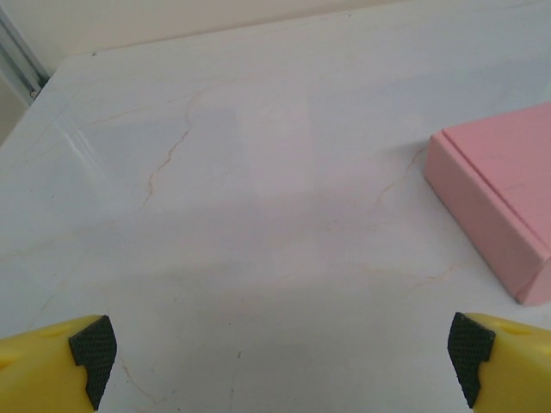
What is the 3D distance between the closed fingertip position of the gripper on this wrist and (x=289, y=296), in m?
0.112

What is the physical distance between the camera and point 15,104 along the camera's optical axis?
1.433 ft

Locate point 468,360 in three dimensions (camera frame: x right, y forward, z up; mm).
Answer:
(49, 85, -39)

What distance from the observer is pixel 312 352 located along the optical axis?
181 millimetres

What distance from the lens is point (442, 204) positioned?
9.10 inches

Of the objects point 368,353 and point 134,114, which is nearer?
point 368,353

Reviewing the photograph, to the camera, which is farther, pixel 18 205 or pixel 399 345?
pixel 18 205

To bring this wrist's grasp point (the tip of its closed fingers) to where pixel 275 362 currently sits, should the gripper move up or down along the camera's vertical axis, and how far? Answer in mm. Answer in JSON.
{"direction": "down", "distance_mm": 49}

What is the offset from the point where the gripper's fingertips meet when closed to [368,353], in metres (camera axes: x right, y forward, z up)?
(0.047, 0.083, -0.043)

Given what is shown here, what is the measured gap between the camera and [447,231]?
0.217 metres

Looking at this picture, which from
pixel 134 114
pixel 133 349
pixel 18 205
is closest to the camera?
pixel 133 349

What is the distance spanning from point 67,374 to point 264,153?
0.763 ft

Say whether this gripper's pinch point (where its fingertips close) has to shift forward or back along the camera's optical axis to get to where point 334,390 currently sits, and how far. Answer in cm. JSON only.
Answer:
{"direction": "forward", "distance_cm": 7.4}

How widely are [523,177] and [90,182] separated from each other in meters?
0.318

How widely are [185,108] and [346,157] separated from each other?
181mm

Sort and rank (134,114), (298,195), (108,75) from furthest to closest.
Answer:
1. (108,75)
2. (134,114)
3. (298,195)

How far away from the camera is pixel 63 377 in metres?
0.074

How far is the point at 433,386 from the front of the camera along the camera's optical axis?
163 millimetres

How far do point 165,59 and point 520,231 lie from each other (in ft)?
1.393

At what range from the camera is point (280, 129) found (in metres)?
0.308

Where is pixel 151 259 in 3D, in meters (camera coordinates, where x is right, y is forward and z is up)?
(-0.087, 0.234, -0.037)

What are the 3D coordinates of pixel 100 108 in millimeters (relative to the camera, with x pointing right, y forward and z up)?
(-197, 376, 109)

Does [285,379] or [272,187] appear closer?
[285,379]

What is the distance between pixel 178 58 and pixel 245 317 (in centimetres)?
35.8

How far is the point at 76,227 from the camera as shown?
0.263 metres

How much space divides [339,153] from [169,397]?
0.677ft

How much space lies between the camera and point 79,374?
79mm
